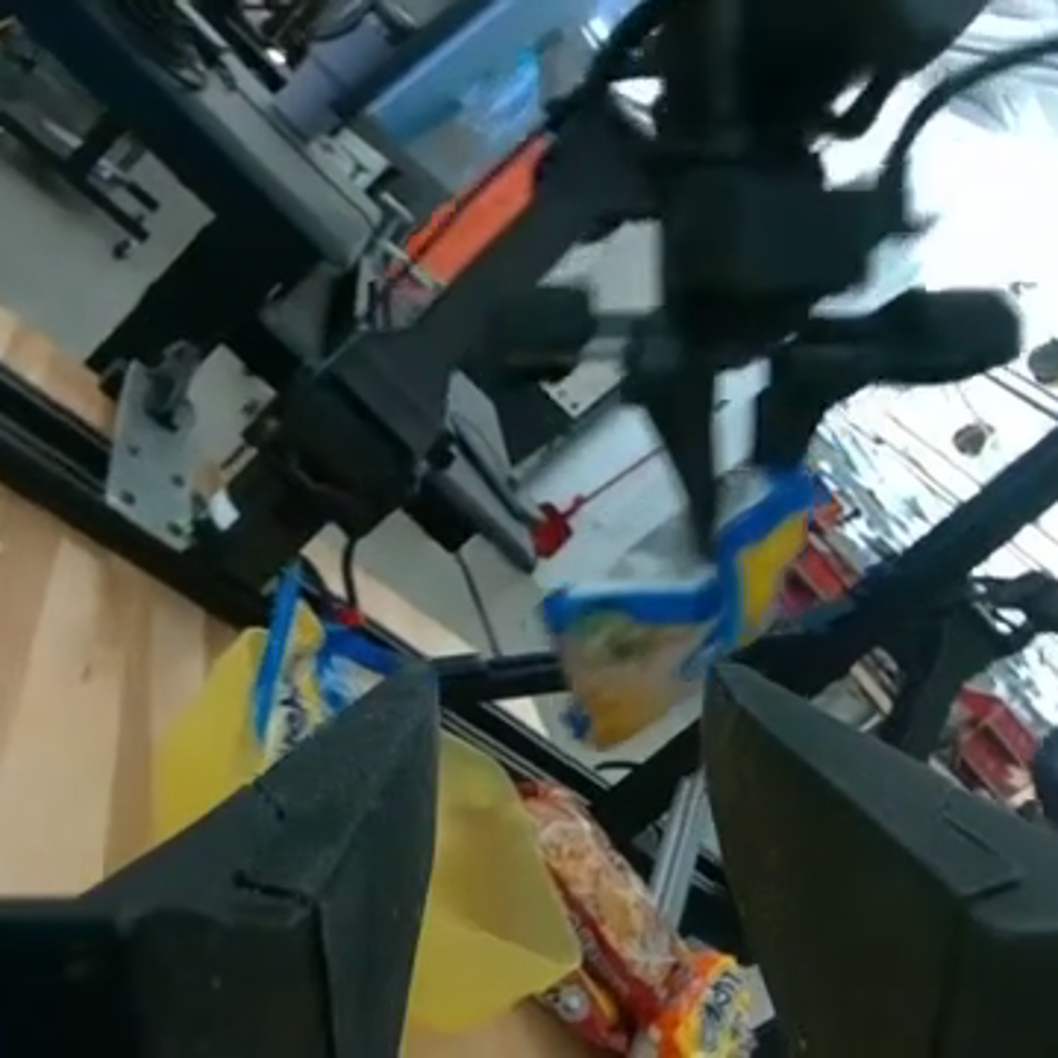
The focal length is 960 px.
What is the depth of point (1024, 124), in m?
3.858
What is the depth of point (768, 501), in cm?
33.9
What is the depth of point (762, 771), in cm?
8.7
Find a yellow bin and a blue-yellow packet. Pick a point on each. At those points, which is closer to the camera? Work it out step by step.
Yellow bin: pixel (495, 956), depth ≈ 39.7 cm
Blue-yellow packet: pixel (639, 633), depth ≈ 34.3 cm
Depths: 34.3 < 39.7
Answer: blue-yellow packet
